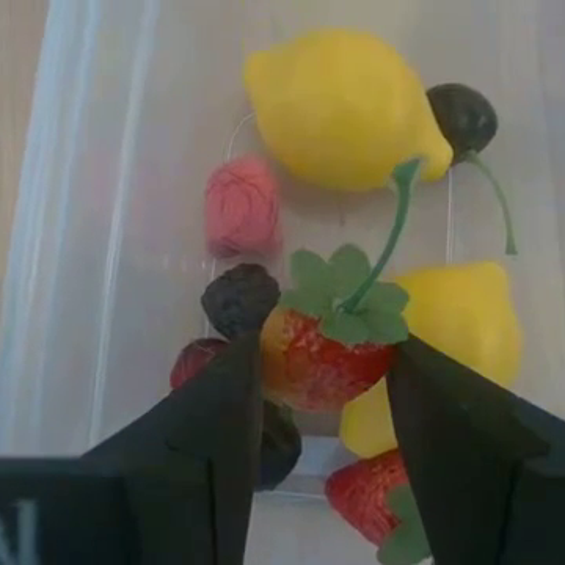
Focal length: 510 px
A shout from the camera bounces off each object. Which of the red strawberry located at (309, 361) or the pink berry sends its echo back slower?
the pink berry
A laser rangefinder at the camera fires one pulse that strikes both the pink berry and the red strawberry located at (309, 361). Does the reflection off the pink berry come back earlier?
no
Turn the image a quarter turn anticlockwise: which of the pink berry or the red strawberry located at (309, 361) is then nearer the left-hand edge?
the pink berry
